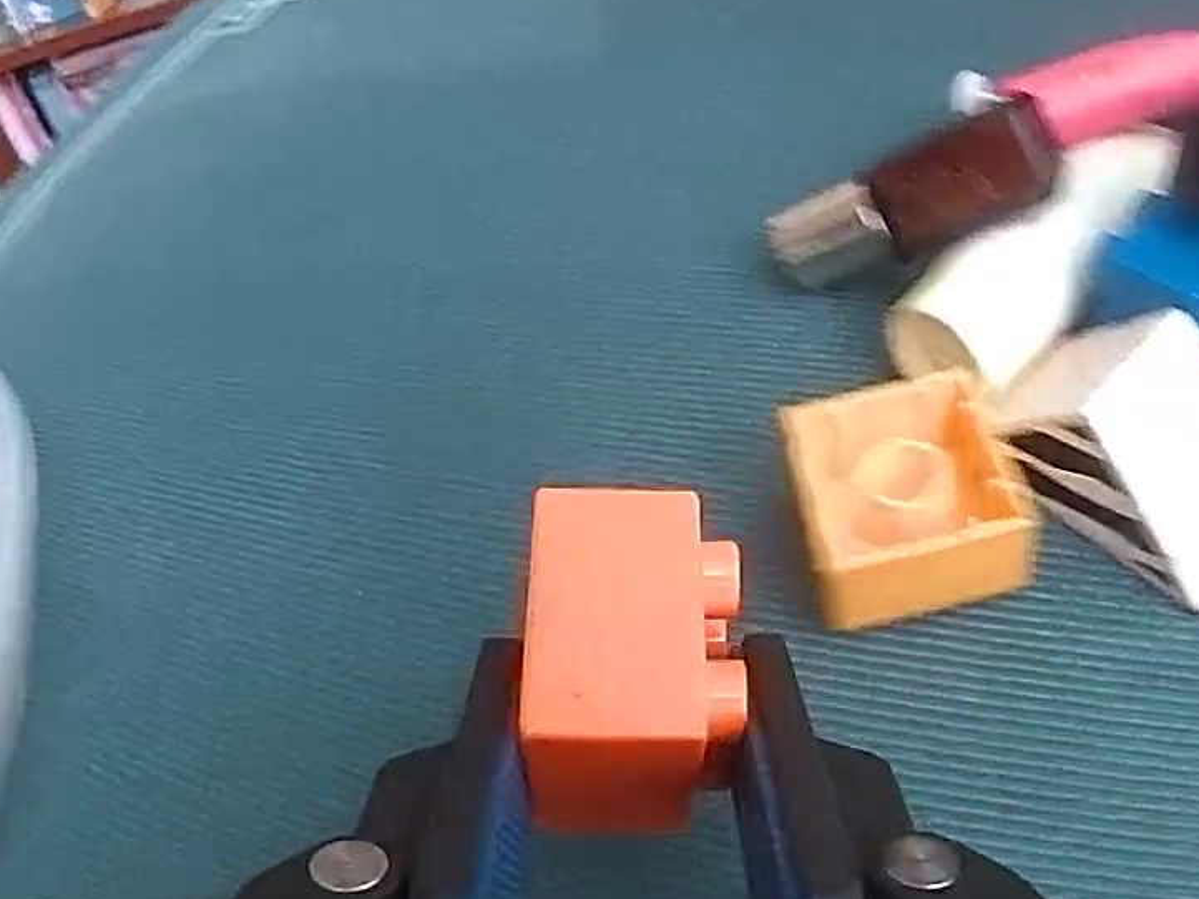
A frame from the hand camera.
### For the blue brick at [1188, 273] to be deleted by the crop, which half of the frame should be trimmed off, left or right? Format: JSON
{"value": "right"}

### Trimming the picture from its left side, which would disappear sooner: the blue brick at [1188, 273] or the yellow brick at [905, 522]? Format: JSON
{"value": "the yellow brick"}

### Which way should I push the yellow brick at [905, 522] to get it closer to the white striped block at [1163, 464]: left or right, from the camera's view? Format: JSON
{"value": "right"}

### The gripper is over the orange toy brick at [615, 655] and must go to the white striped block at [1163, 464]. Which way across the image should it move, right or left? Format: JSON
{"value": "right"}

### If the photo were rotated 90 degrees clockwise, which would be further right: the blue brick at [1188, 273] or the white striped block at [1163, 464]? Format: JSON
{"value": "the blue brick"}

